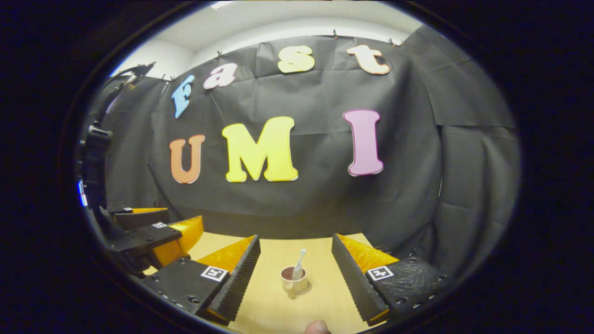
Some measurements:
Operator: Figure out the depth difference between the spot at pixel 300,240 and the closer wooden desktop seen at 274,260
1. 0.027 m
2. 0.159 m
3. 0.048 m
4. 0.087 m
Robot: 2
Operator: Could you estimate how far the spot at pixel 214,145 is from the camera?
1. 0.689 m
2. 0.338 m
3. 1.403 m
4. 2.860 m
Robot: 1
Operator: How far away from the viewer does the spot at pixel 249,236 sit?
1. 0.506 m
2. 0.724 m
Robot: 2
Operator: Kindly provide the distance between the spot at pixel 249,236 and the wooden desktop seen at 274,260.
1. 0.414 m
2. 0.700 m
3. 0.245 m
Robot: 3
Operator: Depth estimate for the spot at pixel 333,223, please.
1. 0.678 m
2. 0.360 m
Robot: 1
